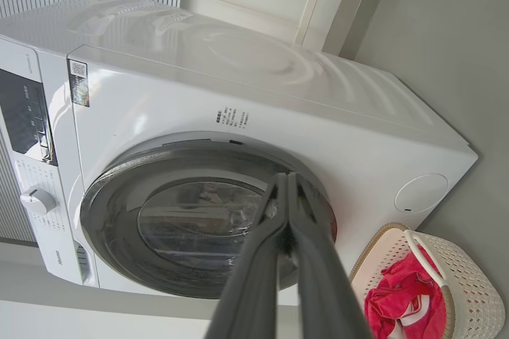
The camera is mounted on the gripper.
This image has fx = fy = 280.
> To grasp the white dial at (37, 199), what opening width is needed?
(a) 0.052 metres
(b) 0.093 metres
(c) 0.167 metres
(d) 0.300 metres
a
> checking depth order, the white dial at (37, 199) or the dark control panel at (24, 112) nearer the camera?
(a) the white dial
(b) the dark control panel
b
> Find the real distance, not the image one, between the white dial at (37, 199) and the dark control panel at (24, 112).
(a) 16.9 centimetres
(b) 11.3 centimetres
a
